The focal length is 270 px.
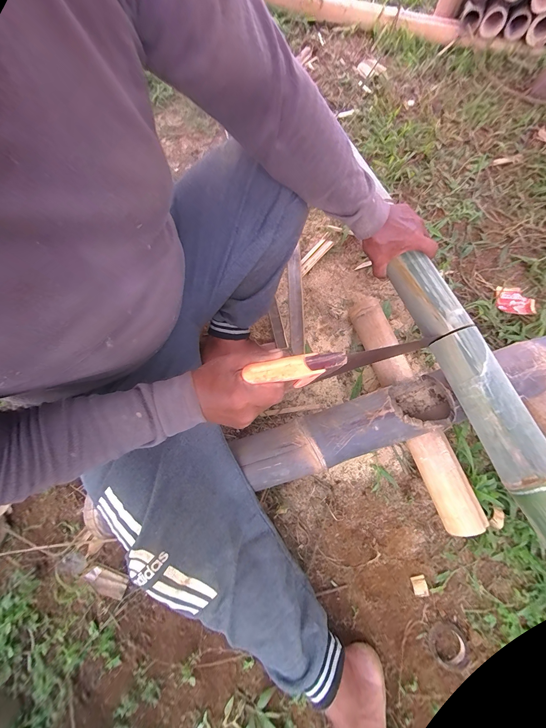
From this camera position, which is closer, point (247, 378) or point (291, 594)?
point (247, 378)

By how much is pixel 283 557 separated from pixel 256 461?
170mm

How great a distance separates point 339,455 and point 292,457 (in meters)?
0.080

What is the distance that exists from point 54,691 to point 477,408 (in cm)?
85.1

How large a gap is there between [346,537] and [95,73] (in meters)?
0.698

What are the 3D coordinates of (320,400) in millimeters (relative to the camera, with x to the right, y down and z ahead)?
(109, 84, 613)

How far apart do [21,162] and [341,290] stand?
63.4 cm

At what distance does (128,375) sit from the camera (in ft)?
1.221

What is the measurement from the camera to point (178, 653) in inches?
19.26

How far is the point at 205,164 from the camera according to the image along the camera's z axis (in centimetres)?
39.5

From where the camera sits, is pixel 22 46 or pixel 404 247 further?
pixel 404 247

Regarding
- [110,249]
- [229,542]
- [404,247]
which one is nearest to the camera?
[110,249]

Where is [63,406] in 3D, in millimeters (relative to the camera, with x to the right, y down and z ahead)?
(-224, 45, 284)

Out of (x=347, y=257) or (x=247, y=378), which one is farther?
(x=347, y=257)

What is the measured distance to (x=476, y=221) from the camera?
0.703 m

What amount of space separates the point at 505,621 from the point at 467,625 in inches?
2.40

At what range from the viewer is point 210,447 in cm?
42.2

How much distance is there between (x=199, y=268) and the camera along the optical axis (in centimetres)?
41.9

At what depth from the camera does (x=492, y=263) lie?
0.681 meters

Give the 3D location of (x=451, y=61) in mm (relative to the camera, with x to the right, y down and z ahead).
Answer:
(590, -998, 877)

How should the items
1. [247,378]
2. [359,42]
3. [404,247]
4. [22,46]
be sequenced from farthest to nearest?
[359,42] → [404,247] → [247,378] → [22,46]

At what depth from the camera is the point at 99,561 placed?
52.7 cm

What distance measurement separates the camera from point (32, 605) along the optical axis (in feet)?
1.666
